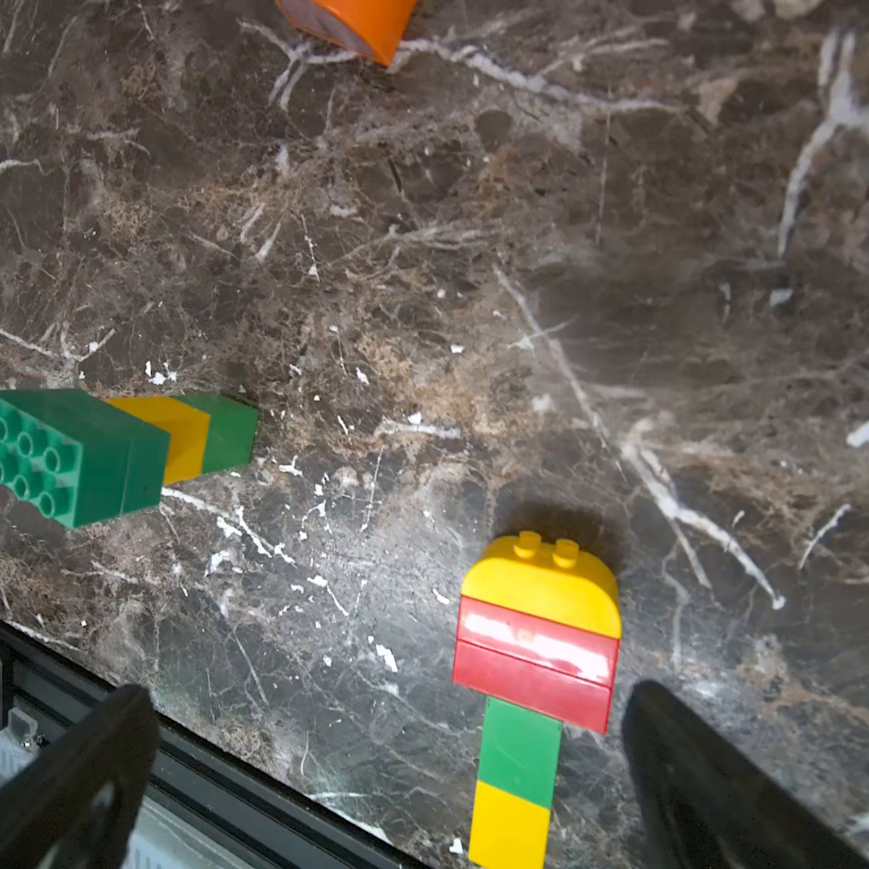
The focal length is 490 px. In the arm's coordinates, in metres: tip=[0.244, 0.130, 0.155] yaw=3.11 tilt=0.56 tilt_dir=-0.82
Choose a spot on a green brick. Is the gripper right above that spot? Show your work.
Green brick: at (519, 752)
Spot straight below the gripper: (519, 523)
Error right in the picture ≈ 0.007 m
Error up in the picture ≈ -0.085 m
Picture right, in the arm's axes = (cos(yaw), sin(yaw)) = (cos(3.11), sin(3.11)) = (-1.000, 0.032)
Picture up, in the arm's axes = (-sin(yaw), cos(yaw)) = (-0.032, -1.000)
Move = error right × picture right + error up × picture up = 0.007 × (-1.000, 0.032) + (-0.085) × (-0.032, -1.000) = (-0.004, 0.085) m
Goal = tip + move = (0.244, 0.130) + (-0.004, 0.085) = (0.240, 0.215) m
Distance to move = √((-0.004)² + 0.085²) = 0.085 m
Lined up (within 0.02 m)? 0.085 ≥ 0.02, so no
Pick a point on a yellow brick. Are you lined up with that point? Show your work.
Yellow brick: at (510, 822)
Spot straight below the gripper: (519, 523)
Error right in the picture ≈ 0.004 m
Error up in the picture ≈ -0.116 m
Picture right, in the arm's axes = (cos(yaw), sin(yaw)) = (cos(3.11), sin(3.11)) = (-1.000, 0.032)
Picture up, in the arm's axes = (-sin(yaw), cos(yaw)) = (-0.032, -1.000)
Move = error right × picture right + error up × picture up = 0.004 × (-1.000, 0.032) + (-0.116) × (-0.032, -1.000) = (0.000, 0.116) m
Goal = tip + move = (0.244, 0.130) + (0.000, 0.116) = (0.244, 0.246) m
Distance to move = √(0.000² + 0.116²) = 0.116 m
Lined up (within 0.02 m)? 0.116 ≥ 0.02, so no
